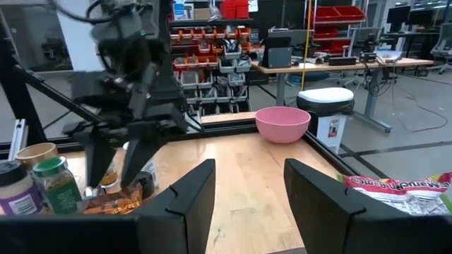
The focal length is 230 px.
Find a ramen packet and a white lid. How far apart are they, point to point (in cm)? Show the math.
Ramen packet: at (417, 196), depth ≈ 25.8 cm
White lid: at (332, 94), depth ≈ 188.4 cm
Difference across the image ≈ 74.2 cm
Depth difference = 188.4 − 25.8 = 162.6 cm
Straight-line distance = √(difference across the image² + depth difference²) = √(74.2² + 162.6²) = 178.7 cm
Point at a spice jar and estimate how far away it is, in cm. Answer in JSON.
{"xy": [55, 176], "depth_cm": 36.2}
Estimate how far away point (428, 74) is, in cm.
476.2
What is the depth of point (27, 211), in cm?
37.4
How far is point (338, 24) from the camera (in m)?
4.487
